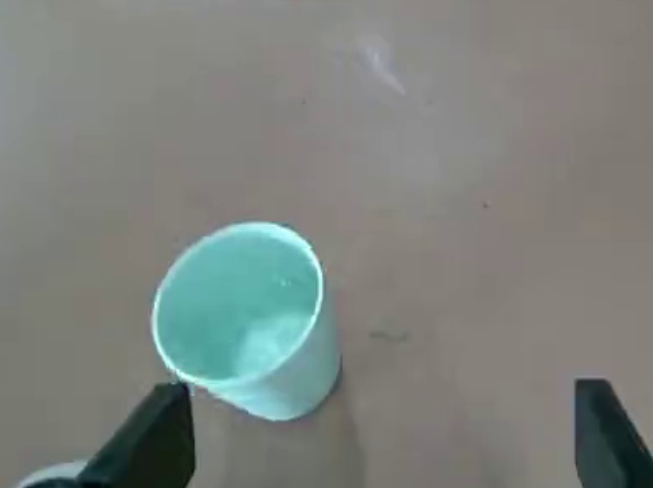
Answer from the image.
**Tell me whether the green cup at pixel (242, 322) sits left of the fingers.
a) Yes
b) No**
a

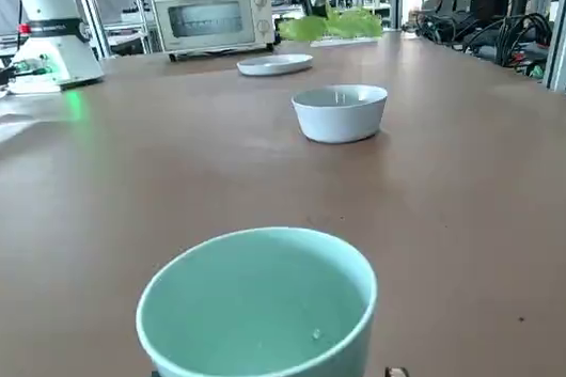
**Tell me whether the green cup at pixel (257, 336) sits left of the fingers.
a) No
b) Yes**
b

